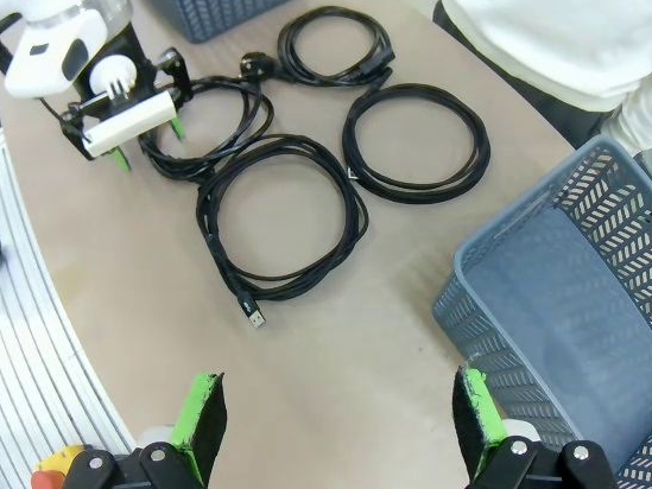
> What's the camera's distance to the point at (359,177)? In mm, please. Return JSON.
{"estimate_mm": 445}
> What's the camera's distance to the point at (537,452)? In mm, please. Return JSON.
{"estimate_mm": 86}
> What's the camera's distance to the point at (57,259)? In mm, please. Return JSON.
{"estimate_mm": 426}
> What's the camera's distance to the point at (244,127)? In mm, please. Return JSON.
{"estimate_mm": 467}
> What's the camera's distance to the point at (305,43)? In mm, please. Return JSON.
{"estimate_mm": 531}
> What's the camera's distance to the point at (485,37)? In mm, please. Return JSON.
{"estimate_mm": 503}
